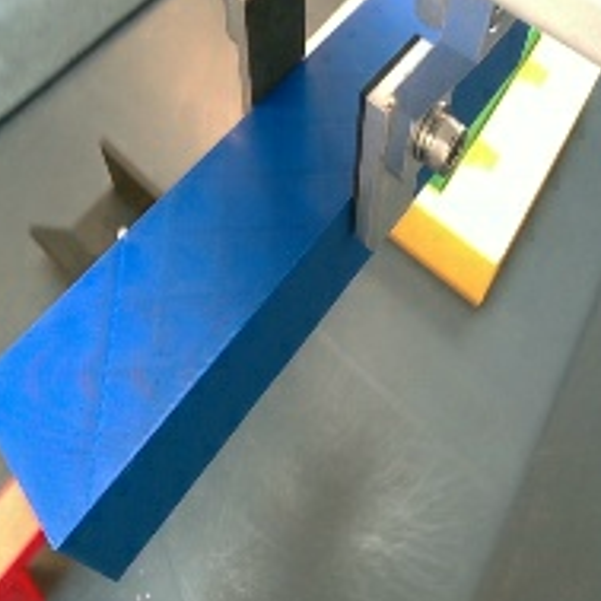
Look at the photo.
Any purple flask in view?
No.
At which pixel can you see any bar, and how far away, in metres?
173,338, 0.110 m
